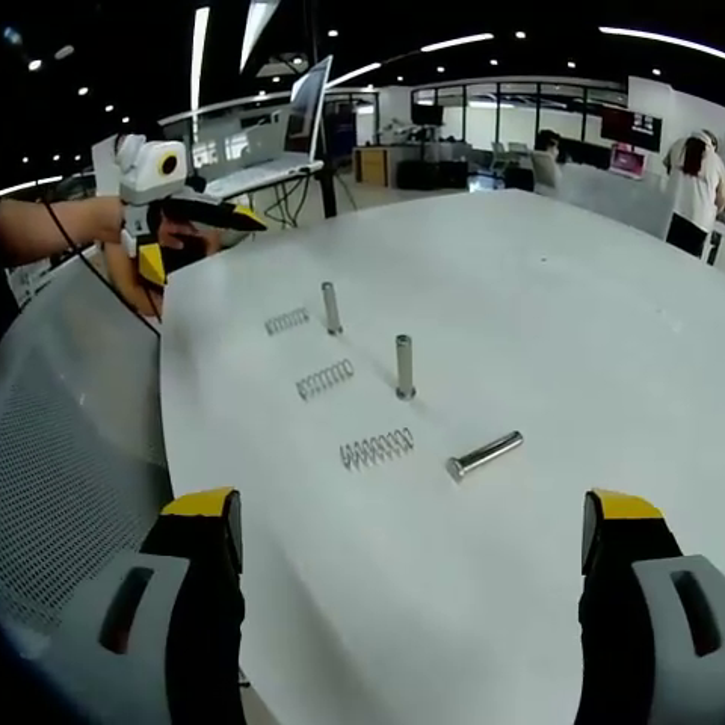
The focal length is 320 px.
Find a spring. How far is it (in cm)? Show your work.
Position in the image: (369, 452)
Edges: (342, 460), (413, 439)
Size in the image = √((413 − 342)² + (460 − 439)²) = 74 px
Actual size ≈ 5.5 cm
Depth = focal length × actual size ÷ size in the image = 320 × 5.5 ÷ 74 = 23.8 cm
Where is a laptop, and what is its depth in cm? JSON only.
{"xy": [295, 159], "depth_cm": 61.7}
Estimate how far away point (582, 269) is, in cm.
47.5
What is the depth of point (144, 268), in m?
0.18
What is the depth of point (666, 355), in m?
0.29
